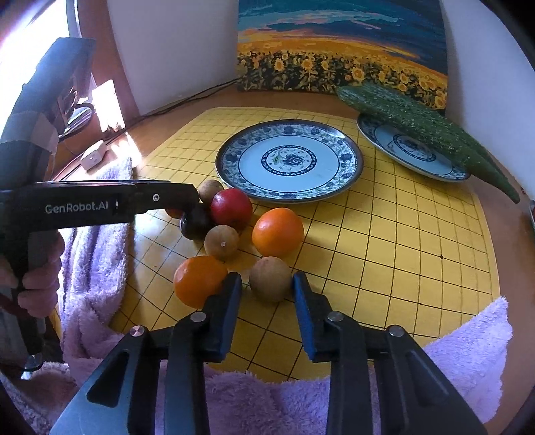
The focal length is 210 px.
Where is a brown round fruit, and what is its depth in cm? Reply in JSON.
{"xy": [270, 278], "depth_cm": 10.8}
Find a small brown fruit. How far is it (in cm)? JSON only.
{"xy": [210, 191], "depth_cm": 16.3}
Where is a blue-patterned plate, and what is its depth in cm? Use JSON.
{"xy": [289, 161], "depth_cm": 20.2}
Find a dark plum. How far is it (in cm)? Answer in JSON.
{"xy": [196, 226], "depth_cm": 14.1}
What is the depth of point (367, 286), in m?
0.121
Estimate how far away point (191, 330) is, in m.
0.067
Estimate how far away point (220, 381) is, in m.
0.076
